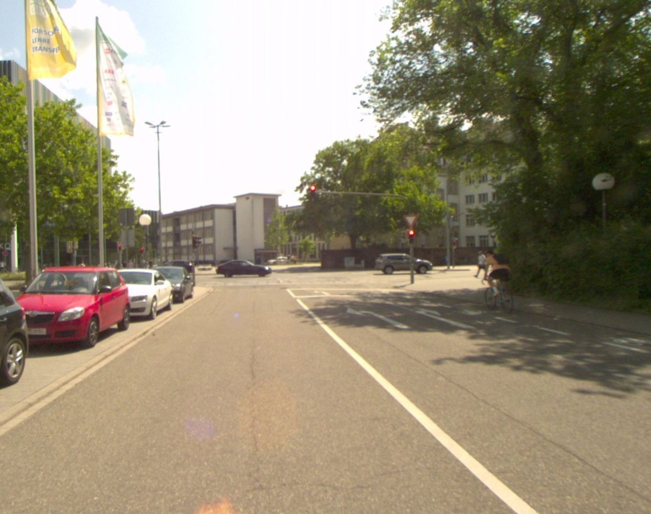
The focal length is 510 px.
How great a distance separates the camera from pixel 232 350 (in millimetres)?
9360

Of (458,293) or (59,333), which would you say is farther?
(458,293)

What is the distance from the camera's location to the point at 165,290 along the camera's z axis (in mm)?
15155

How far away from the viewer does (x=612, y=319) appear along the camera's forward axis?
13.8m

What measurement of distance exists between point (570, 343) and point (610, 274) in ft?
18.7

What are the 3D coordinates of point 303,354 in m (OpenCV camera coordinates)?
(-0.48, 1.73, 9.06)

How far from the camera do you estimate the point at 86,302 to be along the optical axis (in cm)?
898

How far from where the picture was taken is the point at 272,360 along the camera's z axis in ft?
27.6

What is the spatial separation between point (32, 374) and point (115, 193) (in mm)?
25193

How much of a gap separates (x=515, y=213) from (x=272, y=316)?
412 inches

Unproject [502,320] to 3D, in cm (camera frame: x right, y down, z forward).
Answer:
(447, 167, 1408)

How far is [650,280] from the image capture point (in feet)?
45.5

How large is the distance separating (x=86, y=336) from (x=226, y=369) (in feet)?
9.47

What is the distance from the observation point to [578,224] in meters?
18.7

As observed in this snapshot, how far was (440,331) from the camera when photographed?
11.7 meters

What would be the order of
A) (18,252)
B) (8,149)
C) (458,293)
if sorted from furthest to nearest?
(18,252), (8,149), (458,293)

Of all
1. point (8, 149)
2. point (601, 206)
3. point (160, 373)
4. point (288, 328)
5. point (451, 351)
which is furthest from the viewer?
point (8, 149)

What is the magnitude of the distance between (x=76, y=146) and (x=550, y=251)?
79.0 ft

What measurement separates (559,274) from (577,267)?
106 cm

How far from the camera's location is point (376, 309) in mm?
16514

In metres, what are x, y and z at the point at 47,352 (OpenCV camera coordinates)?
(-5.33, 1.82, 8.99)

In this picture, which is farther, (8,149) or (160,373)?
(8,149)

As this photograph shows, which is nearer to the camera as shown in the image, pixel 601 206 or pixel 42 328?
pixel 42 328
